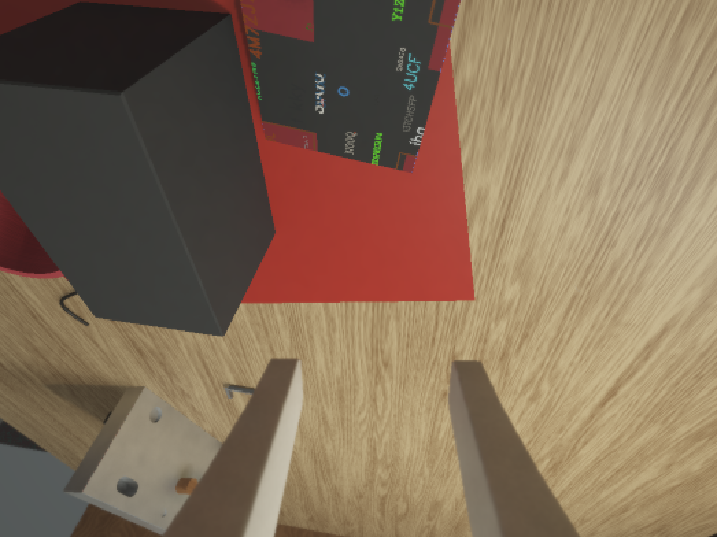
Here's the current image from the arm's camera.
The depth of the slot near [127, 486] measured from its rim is 0.017 metres.
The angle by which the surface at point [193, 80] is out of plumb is 0°.
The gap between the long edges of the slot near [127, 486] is 0.015 metres.
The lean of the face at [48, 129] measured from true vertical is 90°.
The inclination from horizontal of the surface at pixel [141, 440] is 90°.
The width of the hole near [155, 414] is 0.017 metres.
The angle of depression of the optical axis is 41°.
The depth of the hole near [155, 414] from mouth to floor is 0.006 metres.
